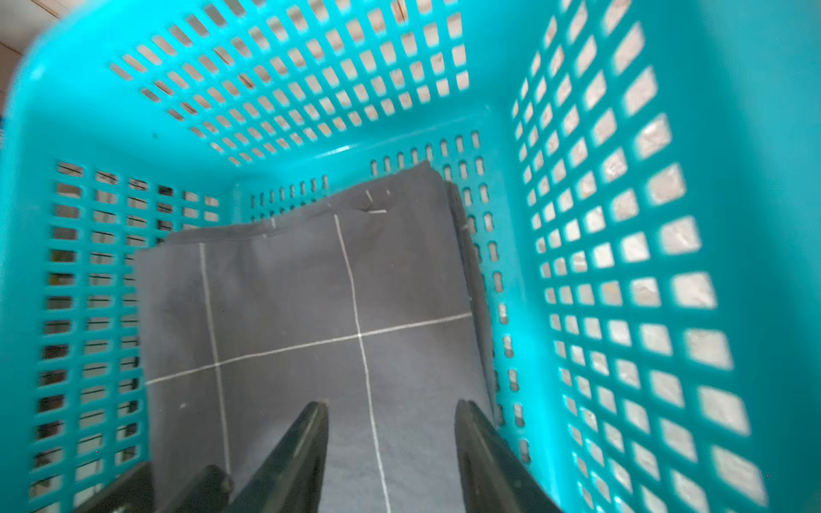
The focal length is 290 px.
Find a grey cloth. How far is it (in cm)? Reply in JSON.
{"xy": [261, 276], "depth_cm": 17.5}
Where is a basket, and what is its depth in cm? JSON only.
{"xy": [620, 125], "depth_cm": 8.6}
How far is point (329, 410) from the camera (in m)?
0.157
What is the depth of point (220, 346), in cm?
17.6
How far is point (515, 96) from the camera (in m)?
0.159
